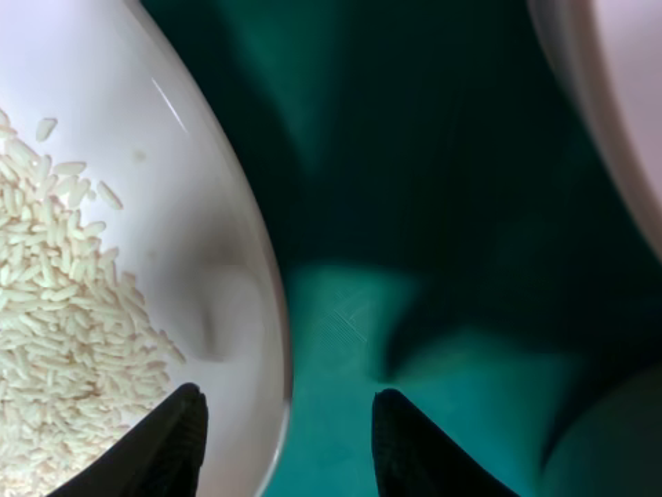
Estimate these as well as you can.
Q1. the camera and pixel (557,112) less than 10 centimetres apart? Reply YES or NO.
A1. YES.

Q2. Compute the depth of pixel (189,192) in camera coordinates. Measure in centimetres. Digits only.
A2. 9

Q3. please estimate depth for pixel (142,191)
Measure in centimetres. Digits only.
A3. 9

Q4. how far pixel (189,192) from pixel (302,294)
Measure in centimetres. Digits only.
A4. 3

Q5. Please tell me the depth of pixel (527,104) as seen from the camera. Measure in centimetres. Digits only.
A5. 8

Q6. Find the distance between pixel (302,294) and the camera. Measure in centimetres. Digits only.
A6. 10

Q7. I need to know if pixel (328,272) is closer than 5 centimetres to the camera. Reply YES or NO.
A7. NO.

